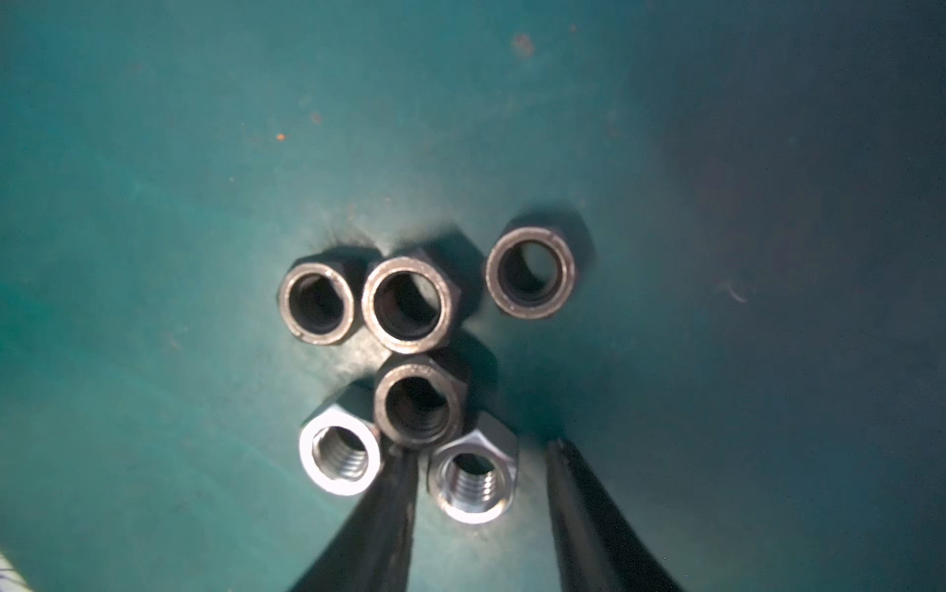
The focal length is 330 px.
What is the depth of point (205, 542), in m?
0.11
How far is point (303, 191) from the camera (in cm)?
9.0
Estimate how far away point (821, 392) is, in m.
0.08
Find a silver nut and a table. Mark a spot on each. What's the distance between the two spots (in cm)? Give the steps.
Silver nut: at (473, 478), depth ≈ 9.6 cm
Table: at (153, 204), depth ≈ 9.6 cm
Difference in the image plane ≈ 11.9 cm
Depth difference = 9.6 − 9.6 = 0.0 cm
Total distance = √(difference in the image plane² + depth difference²) = √(11.9² + 0.0²) = 11.9 cm
